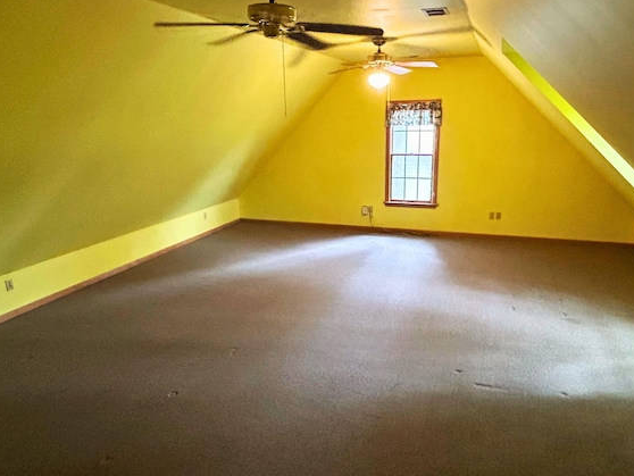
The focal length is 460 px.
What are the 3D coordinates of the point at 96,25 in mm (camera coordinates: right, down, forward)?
(-1280, -1233, 2707)

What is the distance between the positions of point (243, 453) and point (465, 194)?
5055 millimetres

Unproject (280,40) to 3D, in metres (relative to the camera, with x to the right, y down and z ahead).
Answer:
(-0.34, -1.83, 4.25)

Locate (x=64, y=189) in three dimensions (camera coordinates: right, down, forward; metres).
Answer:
(-2.06, -0.40, 3.81)

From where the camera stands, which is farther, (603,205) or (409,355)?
(603,205)

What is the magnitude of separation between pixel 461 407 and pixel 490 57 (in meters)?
4.33

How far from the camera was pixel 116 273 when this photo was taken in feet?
17.6

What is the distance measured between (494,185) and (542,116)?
1061mm

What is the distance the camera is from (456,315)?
4.06 meters

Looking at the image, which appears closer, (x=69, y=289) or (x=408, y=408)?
(x=408, y=408)

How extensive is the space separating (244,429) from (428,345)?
1.58 m

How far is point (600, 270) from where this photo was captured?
5.06m

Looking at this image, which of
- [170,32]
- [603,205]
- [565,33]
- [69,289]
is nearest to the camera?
[565,33]

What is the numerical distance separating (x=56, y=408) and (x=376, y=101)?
540 centimetres

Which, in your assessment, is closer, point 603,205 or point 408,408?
point 408,408

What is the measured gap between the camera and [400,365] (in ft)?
10.7

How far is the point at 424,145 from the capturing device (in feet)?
21.6

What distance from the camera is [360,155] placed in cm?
689

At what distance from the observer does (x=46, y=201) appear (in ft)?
12.4

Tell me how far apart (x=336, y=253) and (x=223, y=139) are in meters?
2.00

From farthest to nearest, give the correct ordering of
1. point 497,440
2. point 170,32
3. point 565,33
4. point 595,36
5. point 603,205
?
point 603,205 > point 170,32 > point 497,440 > point 565,33 > point 595,36

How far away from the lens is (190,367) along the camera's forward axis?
3321 mm

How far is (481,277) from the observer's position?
4965 mm
